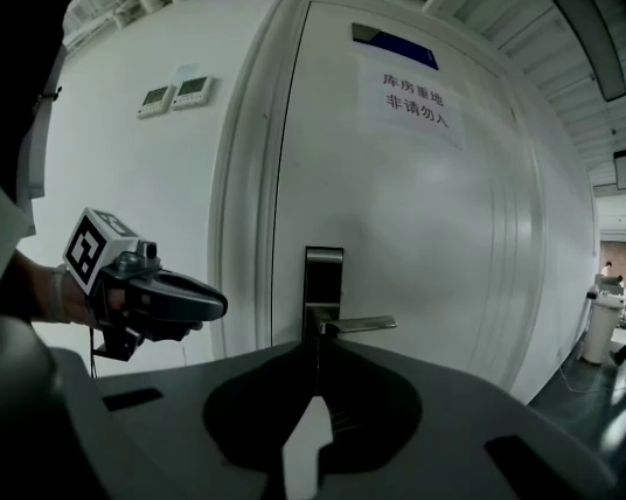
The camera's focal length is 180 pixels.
**What's the distance to point (186, 120) from the camera position?
A) 13.2 cm B) 28.0 cm**
B)

**Point (389, 337) is how far from the camera?
A) 17.5 cm B) 33.8 cm**
B)

**what's the real distance point (389, 337) to point (449, 294)
A) 30.6 cm B) 18.5 cm C) 50.6 cm D) 11.2 cm**
B)

**Please tell me the depth of point (371, 196) as seen from the camera.
A) 53.2 cm B) 33.5 cm C) 21.1 cm D) 13.3 cm**
B)

**Which is closest to the camera between point (180, 191) and point (449, 294)?
A) point (180, 191) B) point (449, 294)**
A)

